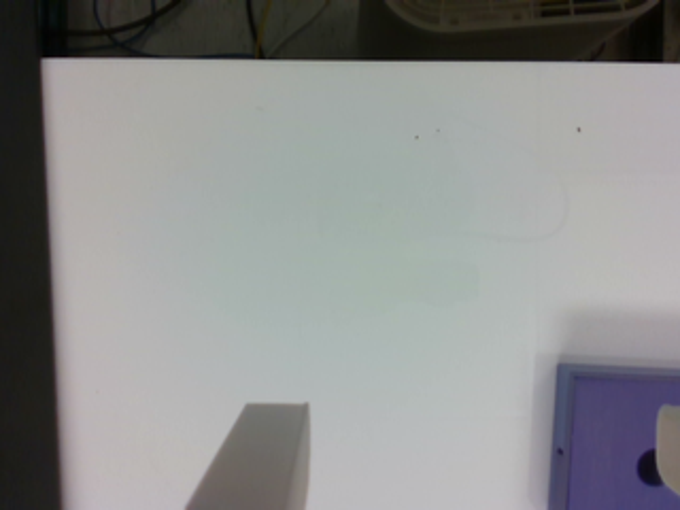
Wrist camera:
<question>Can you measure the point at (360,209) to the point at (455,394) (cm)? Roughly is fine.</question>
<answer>13 centimetres</answer>
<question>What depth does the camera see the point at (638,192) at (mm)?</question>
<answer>405 millimetres</answer>
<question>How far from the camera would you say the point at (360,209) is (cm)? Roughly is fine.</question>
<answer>41 centimetres</answer>
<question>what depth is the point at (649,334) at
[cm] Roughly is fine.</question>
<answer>40 centimetres</answer>
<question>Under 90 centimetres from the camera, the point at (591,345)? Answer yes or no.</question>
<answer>yes</answer>
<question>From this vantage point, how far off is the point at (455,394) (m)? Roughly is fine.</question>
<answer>0.41 metres</answer>
